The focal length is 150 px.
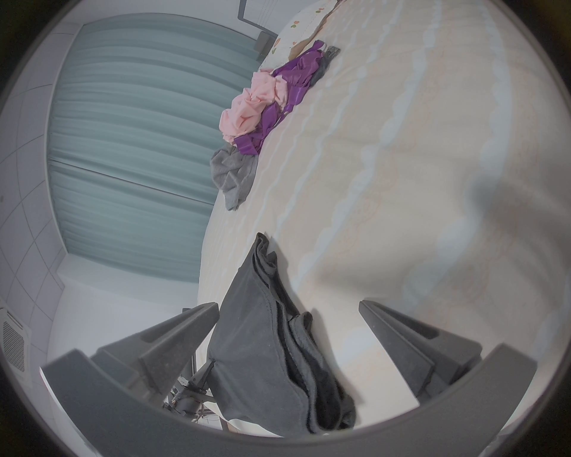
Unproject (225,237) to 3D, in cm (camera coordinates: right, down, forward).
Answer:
(-19.4, 2.8, 48.0)

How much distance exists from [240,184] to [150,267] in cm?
252.4

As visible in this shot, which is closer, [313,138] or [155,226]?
[313,138]

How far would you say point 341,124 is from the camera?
140 millimetres

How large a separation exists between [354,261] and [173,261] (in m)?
2.52

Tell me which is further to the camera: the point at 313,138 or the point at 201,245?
the point at 201,245

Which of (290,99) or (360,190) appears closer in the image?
(360,190)

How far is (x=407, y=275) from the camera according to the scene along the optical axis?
0.07 meters

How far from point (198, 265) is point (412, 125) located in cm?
255.0

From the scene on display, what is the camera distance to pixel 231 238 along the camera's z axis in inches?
16.11

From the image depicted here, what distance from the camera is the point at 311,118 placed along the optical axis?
195mm

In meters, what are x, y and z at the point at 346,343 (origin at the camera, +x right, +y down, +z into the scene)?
(0.042, 0.079, 0.087)

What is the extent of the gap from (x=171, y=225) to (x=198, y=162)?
865 millimetres

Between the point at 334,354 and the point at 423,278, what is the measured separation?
0.265 feet

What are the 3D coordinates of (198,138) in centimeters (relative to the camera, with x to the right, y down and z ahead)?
(-80.9, -83.9, 119.2)

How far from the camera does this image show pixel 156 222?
4.952 feet

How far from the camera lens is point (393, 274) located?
0.08 m

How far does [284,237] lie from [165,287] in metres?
2.83

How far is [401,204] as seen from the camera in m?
0.08

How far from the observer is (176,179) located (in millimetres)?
1339

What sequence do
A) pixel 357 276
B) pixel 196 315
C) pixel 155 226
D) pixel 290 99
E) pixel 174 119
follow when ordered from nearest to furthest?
pixel 196 315
pixel 357 276
pixel 290 99
pixel 174 119
pixel 155 226

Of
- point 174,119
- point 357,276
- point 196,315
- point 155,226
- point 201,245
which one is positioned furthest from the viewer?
point 201,245

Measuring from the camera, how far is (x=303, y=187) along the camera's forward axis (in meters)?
0.17
